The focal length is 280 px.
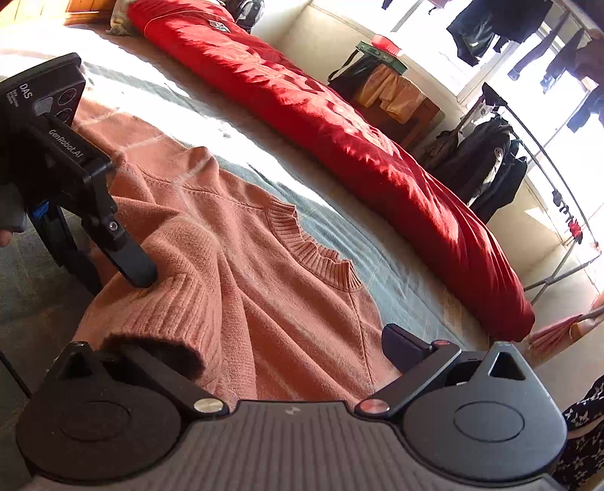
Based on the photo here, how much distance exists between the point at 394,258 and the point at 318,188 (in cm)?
22.2

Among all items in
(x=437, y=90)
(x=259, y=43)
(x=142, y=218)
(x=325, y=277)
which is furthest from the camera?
(x=437, y=90)

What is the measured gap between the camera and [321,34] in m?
1.871

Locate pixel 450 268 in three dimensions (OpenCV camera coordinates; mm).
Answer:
(394, 21, 627)

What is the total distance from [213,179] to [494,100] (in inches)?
66.29

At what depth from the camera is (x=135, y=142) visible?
350 mm

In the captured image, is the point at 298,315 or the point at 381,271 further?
the point at 381,271

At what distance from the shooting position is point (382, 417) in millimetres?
54

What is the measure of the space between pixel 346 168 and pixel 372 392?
49.3 cm

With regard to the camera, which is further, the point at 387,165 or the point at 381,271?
the point at 387,165

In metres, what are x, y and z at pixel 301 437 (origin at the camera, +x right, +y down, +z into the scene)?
(0.002, 0.035, 0.048)

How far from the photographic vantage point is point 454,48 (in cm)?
148.8

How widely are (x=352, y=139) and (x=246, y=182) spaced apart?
0.348m

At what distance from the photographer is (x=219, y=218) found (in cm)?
34.7

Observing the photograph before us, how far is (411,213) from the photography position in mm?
614

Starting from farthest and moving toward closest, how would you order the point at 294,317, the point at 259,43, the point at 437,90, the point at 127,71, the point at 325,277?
the point at 437,90, the point at 259,43, the point at 127,71, the point at 325,277, the point at 294,317

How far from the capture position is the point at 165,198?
31.6cm

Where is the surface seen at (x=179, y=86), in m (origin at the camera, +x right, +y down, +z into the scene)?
(-0.289, -0.441, 0.576)

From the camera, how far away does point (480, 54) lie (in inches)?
46.34

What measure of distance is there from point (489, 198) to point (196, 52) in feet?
6.119

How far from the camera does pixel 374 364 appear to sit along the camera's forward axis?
341 mm

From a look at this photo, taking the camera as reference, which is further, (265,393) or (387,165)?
(387,165)

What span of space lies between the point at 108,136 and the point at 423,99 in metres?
1.698
